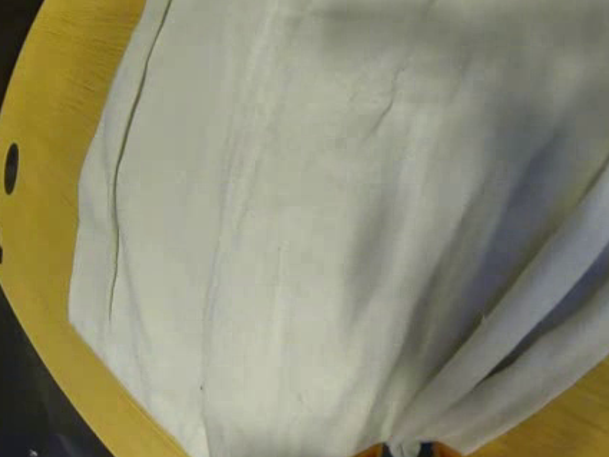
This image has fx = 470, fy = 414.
**Question:** In this picture, how far from the camera is pixel x=559, y=334?
**Answer:** 116 mm

**Question:** Compared with pixel x=229, y=99, is pixel x=138, y=55 closer to the camera? (yes/no)
**Answer:** no

**Question:** From the camera, how far is pixel x=222, y=100?
**Answer:** 207 mm

**Question:** Give me the depth of pixel x=344, y=292.
**Answer:** 165 mm

